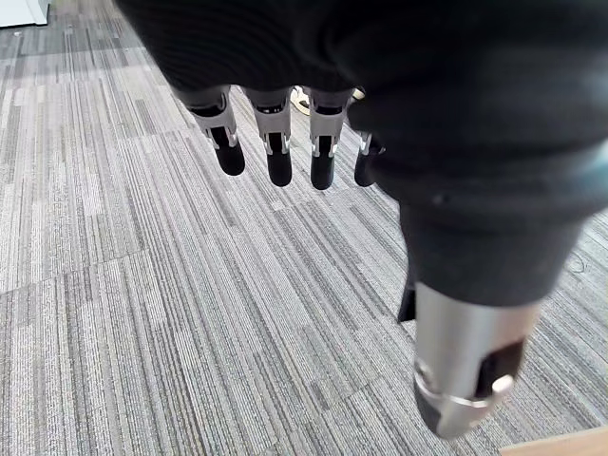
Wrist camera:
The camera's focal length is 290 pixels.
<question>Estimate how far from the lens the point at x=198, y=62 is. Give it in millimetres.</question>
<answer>Looks like 60 millimetres.</answer>
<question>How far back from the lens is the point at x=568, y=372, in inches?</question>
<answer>It's 22.8 inches away.</answer>
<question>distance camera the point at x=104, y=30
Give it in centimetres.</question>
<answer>It's about 144.4 centimetres away.</answer>
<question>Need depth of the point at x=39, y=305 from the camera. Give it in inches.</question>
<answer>That's 21.0 inches.</answer>
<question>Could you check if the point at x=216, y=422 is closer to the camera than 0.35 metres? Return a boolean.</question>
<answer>False</answer>
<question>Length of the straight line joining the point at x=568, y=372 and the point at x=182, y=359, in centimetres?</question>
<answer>About 75.0 centimetres, straight-line.</answer>
